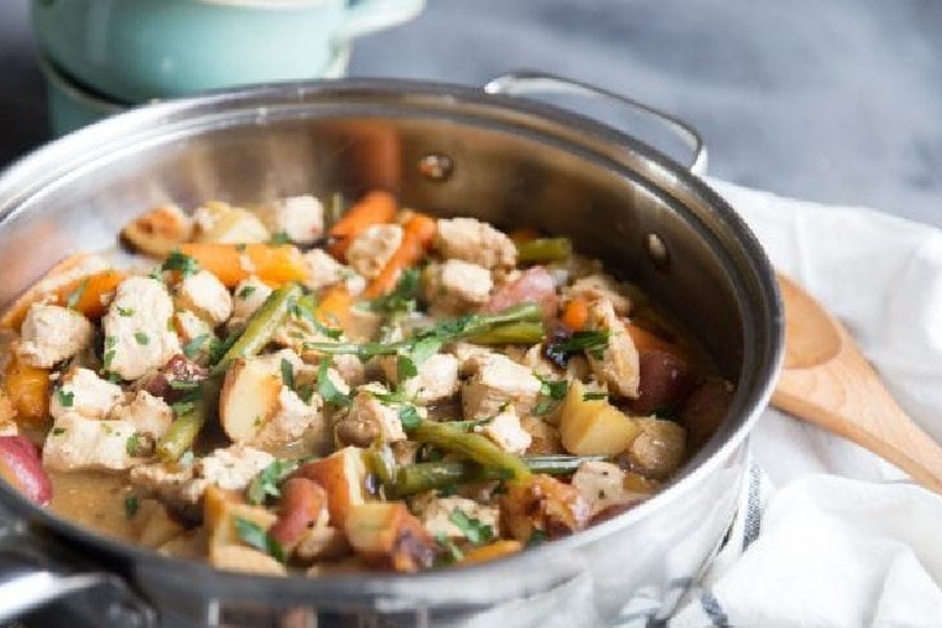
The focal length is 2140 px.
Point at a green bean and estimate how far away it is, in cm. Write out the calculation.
Location: (441, 331)
Opposite edges: (306, 347), (540, 313)
Size in pixels = √((540 - 306)² + (347 - 313)²) = 236 px
Real size ≈ 8.3 cm
Distance = focal length · real size / size in pixels = 2140 · 8.3 / 236 = 75.3 cm
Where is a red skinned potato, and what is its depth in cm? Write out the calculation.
Location: (297, 511)
Opposite edges: (283, 549), (310, 480)
Size in pixels = √((310 - 283)² + (549 - 480)²) = 74 px
Real size ≈ 2.2 cm
Distance = focal length · real size / size in pixels = 2140 · 2.2 / 74 = 63.6 cm
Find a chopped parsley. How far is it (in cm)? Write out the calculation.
Location: (581, 344)
Opposite edges: (546, 349), (609, 339)
Size in pixels = √((609 - 546)² + (349 - 339)²) = 64 px
Real size ≈ 2.2 cm
Distance = focal length · real size / size in pixels = 2140 · 2.2 / 64 = 73.6 cm
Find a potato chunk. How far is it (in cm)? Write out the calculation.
Location: (594, 424)
Opposite edges: (562, 409), (631, 443)
Size in pixels = √((631 - 562)² + (443 - 409)²) = 77 px
Real size ≈ 2.5 cm
Distance = focal length · real size / size in pixels = 2140 · 2.5 / 77 = 69.5 cm
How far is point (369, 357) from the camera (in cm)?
73.0
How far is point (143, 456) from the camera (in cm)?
69.6
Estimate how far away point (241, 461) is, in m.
0.668
